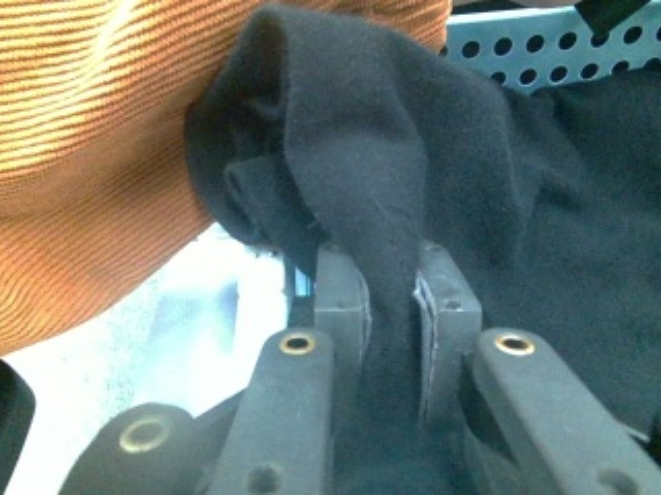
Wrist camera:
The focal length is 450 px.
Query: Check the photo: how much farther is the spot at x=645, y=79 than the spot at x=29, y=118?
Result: 0.133 metres.
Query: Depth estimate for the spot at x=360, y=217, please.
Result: 0.104 metres.
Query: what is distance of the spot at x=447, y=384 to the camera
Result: 0.084 metres.
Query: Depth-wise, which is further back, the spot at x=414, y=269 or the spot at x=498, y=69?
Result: The spot at x=498, y=69.
